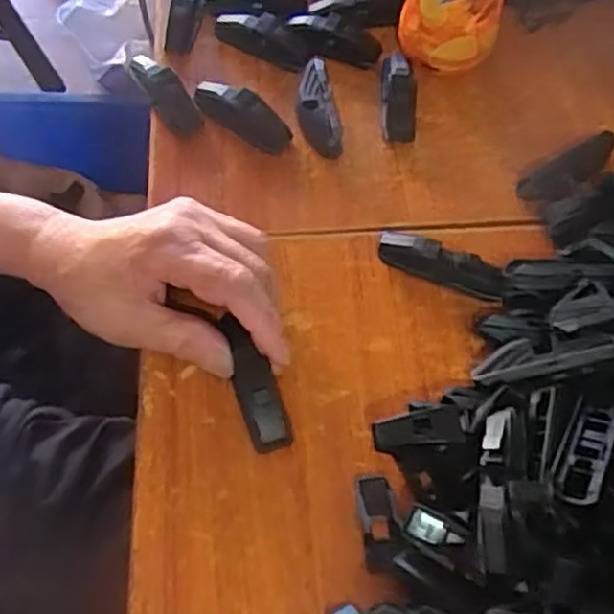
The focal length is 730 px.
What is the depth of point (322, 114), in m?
0.47
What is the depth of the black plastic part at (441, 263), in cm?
41.3
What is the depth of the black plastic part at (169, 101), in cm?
48.4
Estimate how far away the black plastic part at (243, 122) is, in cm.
47.4
